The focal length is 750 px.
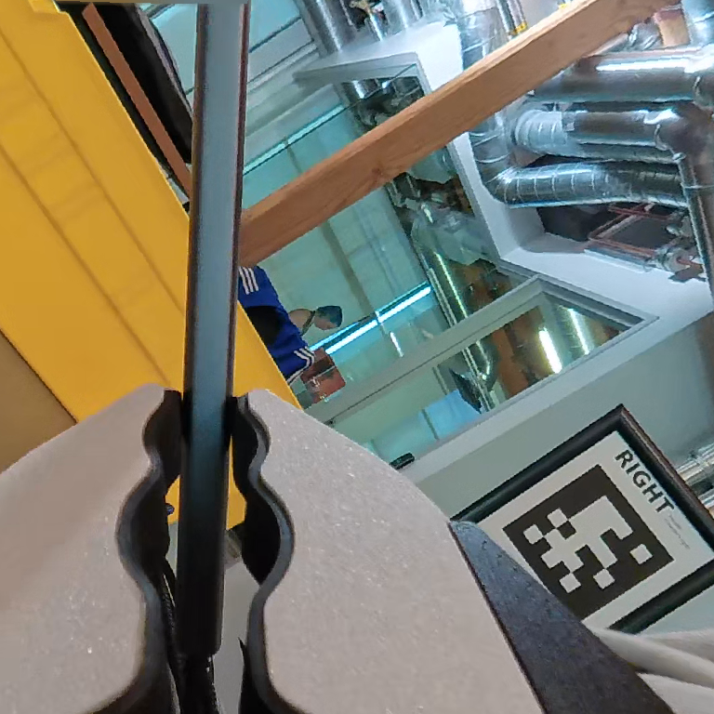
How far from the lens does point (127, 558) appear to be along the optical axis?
83mm

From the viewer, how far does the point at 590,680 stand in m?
0.075

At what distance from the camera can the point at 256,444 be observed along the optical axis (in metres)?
0.108

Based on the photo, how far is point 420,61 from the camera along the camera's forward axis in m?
4.493

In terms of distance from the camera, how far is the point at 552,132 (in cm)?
403.1

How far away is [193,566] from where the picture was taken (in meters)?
0.134

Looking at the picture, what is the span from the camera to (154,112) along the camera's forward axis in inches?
65.86
